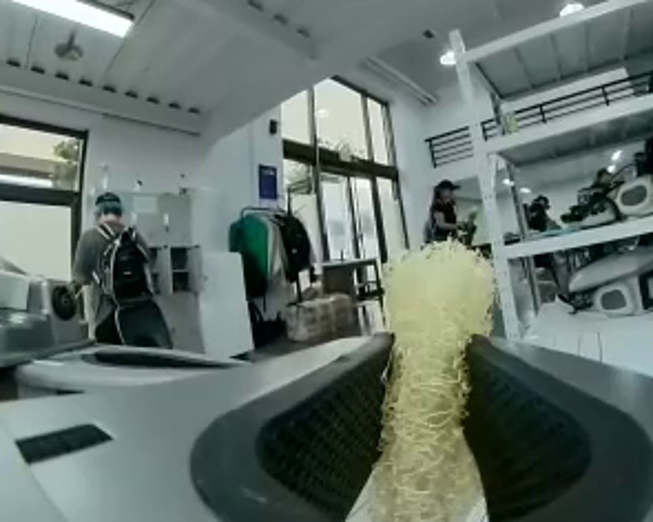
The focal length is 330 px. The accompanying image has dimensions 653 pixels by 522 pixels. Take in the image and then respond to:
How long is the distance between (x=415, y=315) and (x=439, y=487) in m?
0.060

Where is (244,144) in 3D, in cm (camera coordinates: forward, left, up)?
(410.6, 106.6, 139.1)

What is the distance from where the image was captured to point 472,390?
0.099 meters

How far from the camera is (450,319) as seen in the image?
0.330 feet

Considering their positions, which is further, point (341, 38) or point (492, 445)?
point (341, 38)

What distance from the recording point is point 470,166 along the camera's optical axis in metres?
6.128

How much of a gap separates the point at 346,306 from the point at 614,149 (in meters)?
3.161

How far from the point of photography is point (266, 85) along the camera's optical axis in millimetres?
2920

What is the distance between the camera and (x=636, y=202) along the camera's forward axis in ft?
3.016

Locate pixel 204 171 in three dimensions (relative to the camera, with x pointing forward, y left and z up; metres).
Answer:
(3.741, 1.390, 0.941)

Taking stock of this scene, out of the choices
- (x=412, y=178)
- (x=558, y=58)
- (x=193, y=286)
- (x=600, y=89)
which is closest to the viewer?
(x=558, y=58)

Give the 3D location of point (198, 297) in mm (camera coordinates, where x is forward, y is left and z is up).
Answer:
(3202, 1170, -351)

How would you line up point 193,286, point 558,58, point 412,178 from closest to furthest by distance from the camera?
1. point 558,58
2. point 193,286
3. point 412,178

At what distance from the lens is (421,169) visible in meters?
6.402

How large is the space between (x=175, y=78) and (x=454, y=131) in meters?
5.557

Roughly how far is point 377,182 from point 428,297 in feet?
20.304

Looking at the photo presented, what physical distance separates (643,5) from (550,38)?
414 millimetres

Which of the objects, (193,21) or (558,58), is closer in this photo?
(558,58)

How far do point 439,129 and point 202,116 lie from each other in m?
4.930

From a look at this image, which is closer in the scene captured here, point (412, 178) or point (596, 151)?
point (596, 151)

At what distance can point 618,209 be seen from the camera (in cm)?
96.2

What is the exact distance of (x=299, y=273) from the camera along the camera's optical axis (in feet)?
13.897

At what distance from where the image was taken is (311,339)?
138.87 inches
